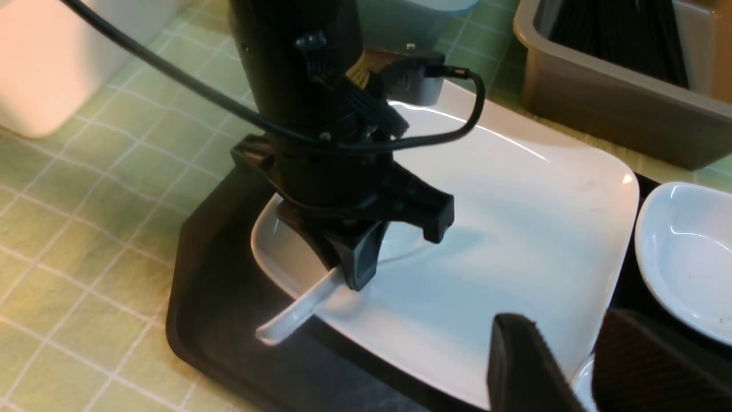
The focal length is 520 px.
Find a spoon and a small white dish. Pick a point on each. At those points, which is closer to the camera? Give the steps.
Spoon: at (294, 317), depth: about 32.8 cm
Small white dish: at (681, 246), depth: about 40.6 cm
Compare the depths: 32.8 < 40.6
Answer: spoon
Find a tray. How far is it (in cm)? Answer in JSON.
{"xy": [217, 297], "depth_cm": 36.0}
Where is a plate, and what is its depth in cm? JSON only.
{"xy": [514, 240], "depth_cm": 40.0}
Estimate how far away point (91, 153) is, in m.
0.420
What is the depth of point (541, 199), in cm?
42.1
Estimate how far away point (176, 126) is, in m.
0.438
